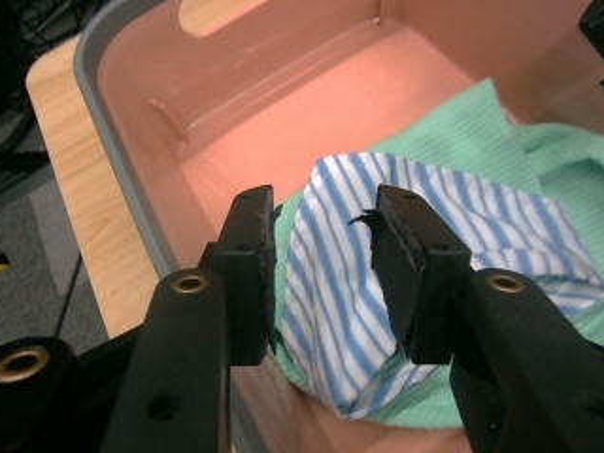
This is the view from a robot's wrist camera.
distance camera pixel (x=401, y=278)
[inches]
Close to 3.5 inches.
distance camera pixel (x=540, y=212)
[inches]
Close to 7.2 inches.
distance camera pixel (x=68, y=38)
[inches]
Close to 56.3 inches.
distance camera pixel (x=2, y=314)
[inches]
Close to 43.5 inches.
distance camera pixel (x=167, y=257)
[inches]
Close to 5.5 inches.
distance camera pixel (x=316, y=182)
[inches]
Close to 7.3 inches.
